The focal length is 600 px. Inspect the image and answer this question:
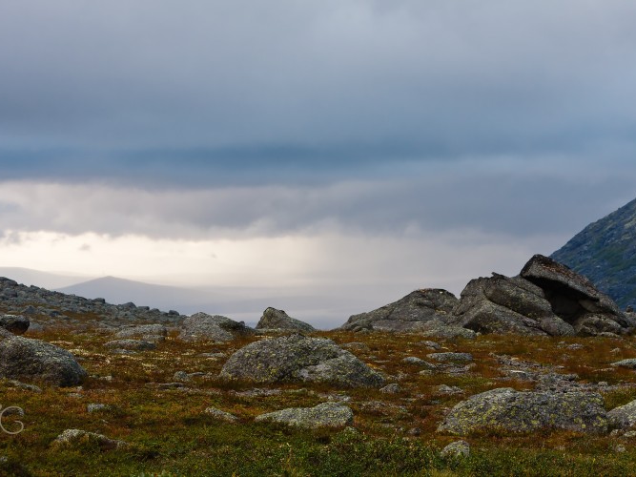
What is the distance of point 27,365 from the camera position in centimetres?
2900

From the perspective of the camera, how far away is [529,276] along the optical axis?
67942mm

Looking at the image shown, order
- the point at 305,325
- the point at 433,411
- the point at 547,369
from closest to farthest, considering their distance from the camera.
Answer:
1. the point at 433,411
2. the point at 547,369
3. the point at 305,325

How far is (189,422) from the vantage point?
23057 mm

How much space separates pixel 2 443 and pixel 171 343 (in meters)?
32.3

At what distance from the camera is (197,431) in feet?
70.6

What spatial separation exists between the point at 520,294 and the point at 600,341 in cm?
1120

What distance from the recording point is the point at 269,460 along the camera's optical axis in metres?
17.0

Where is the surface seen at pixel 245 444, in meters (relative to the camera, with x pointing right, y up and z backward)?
(-2.44, -6.91, -20.22)

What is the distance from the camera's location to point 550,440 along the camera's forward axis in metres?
22.0

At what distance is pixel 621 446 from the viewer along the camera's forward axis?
2046 cm

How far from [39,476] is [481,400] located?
55.5 feet

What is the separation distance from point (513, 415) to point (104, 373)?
21.4 metres

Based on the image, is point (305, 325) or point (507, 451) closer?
point (507, 451)

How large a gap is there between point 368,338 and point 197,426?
121 ft

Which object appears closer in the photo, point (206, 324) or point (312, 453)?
point (312, 453)

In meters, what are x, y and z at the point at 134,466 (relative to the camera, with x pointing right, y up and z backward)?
(-5.37, -6.68, -17.65)

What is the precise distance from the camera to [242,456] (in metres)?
17.9

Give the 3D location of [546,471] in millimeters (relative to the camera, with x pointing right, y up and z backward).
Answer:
(6078, -6195, -15953)

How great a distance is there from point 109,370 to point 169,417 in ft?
39.8

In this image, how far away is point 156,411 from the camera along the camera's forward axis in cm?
2415

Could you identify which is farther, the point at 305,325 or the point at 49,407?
the point at 305,325

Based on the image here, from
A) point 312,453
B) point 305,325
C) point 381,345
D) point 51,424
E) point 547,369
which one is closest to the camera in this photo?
point 312,453
